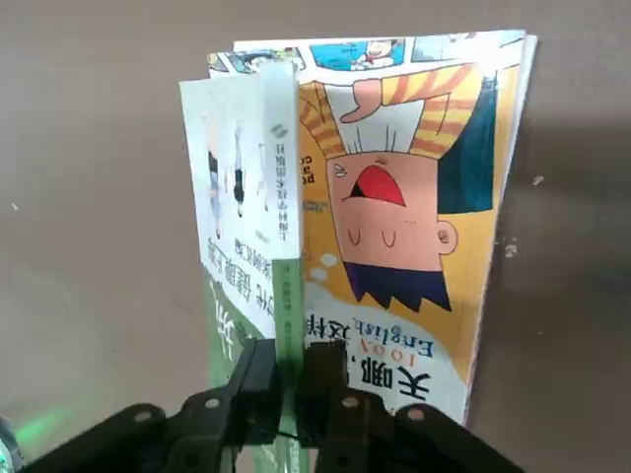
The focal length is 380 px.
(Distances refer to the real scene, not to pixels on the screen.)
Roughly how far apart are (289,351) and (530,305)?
0.15m

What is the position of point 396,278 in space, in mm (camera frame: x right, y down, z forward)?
(44, 21, 214)

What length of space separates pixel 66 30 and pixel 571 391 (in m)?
0.47

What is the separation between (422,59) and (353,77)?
0.04 meters

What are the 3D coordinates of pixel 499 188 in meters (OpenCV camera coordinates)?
(0.083, -0.024, 0.175)

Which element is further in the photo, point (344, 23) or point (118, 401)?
point (118, 401)

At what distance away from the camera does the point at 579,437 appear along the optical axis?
0.709 feet

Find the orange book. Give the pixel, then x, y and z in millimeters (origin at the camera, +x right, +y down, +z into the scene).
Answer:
[414, 227], at (50, -7, 201)

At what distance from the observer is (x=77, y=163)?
393mm

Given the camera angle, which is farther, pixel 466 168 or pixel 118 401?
pixel 118 401

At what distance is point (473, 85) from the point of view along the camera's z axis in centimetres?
16.8

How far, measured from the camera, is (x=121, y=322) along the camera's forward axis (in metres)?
0.44

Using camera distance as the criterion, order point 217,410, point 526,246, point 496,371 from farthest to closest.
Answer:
point 496,371, point 526,246, point 217,410

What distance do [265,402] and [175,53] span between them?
27.1cm

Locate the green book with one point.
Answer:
(247, 245)

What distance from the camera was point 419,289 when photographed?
0.685 ft

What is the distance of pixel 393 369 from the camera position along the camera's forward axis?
0.23m

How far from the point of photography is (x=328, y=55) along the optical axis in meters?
0.20

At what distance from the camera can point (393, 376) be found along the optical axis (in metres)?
0.23
